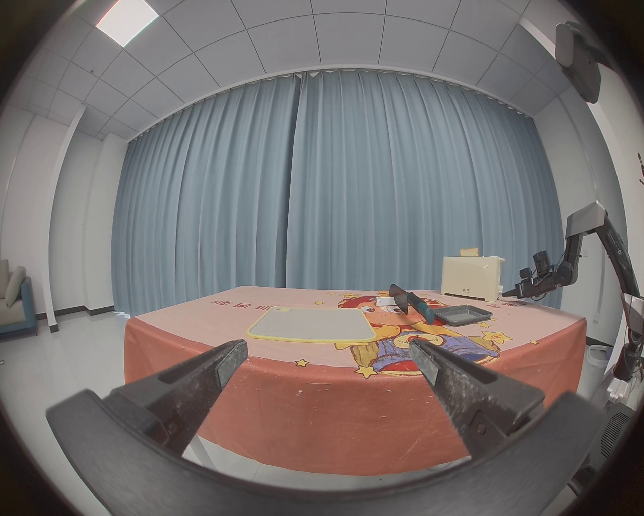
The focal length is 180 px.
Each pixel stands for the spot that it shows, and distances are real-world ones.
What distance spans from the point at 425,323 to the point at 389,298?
0.17 metres

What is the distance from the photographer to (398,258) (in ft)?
3.93

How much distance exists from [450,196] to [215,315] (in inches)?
65.32

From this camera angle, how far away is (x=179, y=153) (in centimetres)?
145.3

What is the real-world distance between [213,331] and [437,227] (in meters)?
1.49

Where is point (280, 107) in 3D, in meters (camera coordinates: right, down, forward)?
(-0.397, -1.433, 1.324)

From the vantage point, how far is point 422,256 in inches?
46.81

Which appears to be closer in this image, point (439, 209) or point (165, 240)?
point (439, 209)

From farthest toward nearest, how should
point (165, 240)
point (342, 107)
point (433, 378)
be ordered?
point (165, 240) > point (342, 107) > point (433, 378)

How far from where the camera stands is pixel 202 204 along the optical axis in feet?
4.51

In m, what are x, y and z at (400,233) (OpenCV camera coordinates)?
(0.575, -0.177, 1.215)

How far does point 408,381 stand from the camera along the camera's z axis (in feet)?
0.60

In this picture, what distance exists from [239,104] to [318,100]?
2.783 feet

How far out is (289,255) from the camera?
126.1cm

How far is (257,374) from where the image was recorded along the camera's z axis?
0.21 m

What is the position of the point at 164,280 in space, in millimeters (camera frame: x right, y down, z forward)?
(-1663, 239, 1445)

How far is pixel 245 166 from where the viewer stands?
1.34 metres

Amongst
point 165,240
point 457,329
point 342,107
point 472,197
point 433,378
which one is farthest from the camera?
point 165,240

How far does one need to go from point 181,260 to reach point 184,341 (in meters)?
1.63

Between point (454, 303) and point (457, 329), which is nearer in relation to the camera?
point (457, 329)

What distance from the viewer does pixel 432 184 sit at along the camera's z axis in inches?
46.90

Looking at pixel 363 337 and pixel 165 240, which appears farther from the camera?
pixel 165 240

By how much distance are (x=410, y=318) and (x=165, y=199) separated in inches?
91.83
